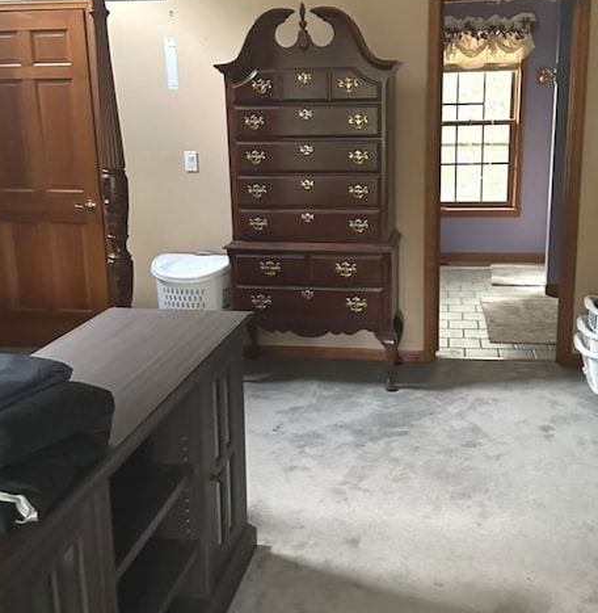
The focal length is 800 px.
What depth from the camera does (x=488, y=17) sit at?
662cm

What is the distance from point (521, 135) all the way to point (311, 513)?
495 cm

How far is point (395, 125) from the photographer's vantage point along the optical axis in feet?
13.9

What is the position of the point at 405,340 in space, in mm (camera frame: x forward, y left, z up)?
(4572, -615, -195)

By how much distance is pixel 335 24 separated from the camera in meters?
3.81

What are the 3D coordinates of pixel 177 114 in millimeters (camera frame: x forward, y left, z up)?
(4445, 681, 1076)

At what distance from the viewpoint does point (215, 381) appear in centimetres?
233

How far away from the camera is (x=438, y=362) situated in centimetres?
457

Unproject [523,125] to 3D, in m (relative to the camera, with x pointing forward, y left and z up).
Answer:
(6.93, -2.00, 1.61)

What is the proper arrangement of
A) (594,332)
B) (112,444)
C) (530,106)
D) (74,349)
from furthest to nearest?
1. (530,106)
2. (594,332)
3. (74,349)
4. (112,444)

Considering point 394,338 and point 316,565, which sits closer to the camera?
point 316,565

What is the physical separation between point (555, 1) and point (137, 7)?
3.90 meters

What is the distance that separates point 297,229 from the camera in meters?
4.12

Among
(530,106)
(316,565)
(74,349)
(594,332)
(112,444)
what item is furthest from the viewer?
(530,106)

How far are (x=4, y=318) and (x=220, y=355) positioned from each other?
3.08 m

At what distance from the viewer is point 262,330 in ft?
14.8

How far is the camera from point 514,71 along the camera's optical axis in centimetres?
685

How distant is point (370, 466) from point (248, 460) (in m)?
0.52

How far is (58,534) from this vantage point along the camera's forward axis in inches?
56.1

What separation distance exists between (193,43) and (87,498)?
3.36m

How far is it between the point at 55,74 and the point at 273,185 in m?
1.46

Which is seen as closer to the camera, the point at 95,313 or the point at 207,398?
the point at 207,398

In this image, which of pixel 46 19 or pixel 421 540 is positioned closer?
pixel 421 540
